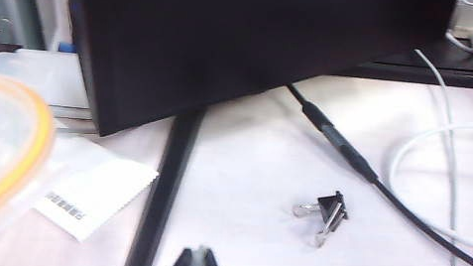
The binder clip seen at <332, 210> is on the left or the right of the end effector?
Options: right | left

right

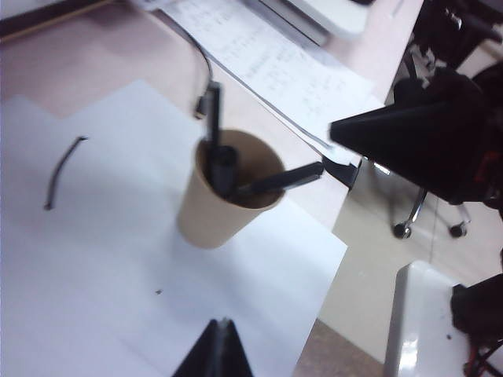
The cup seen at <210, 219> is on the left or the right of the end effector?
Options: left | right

left

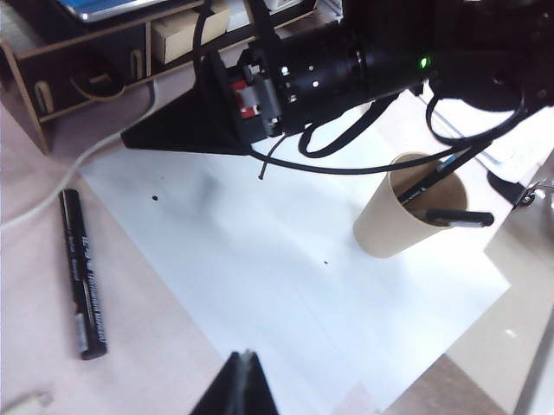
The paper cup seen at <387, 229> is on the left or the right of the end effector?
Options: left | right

right

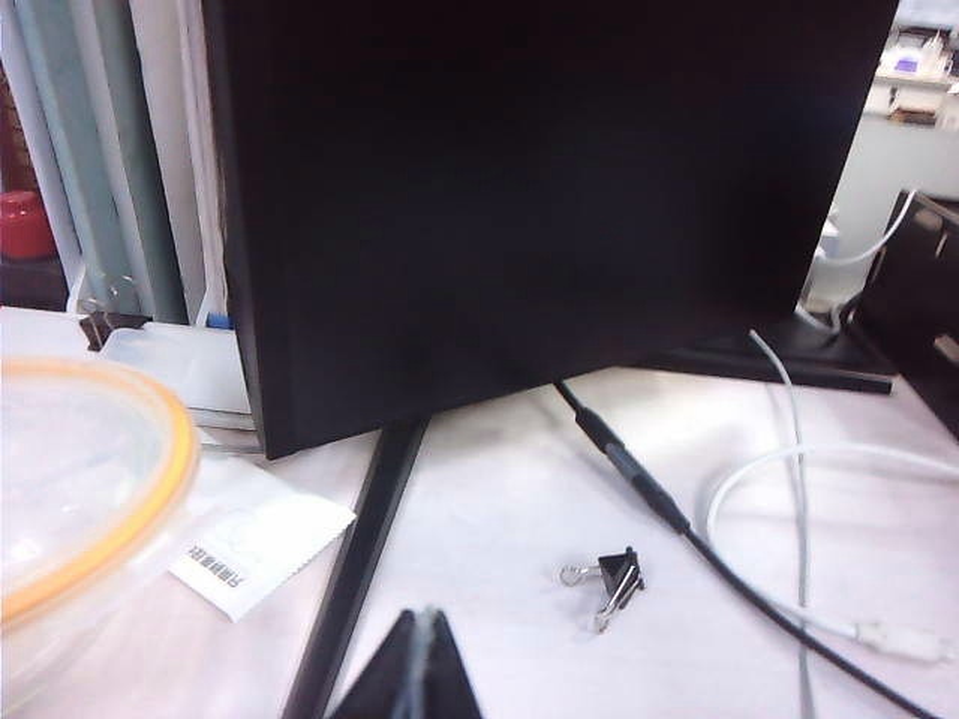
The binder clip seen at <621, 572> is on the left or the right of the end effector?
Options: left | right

right

